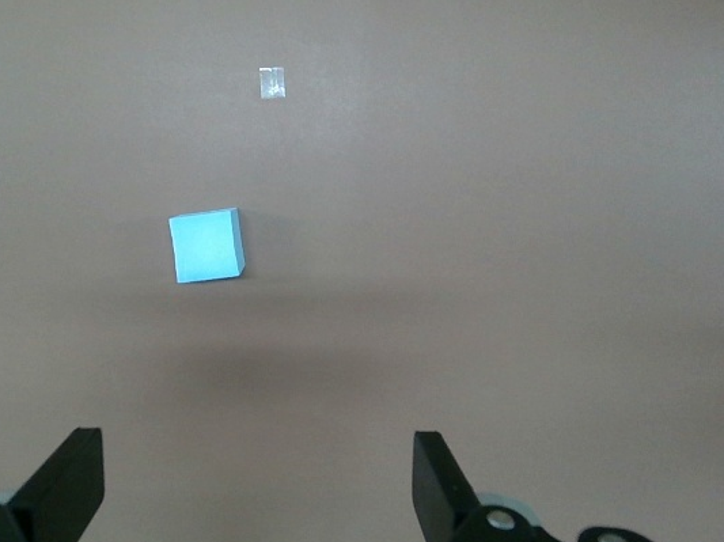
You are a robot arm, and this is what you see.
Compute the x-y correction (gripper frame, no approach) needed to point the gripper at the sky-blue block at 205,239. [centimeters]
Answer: left 7.2, then up 3.6
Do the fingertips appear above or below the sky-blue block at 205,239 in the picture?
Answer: below
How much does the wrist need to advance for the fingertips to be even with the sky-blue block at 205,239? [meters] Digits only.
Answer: 0.333
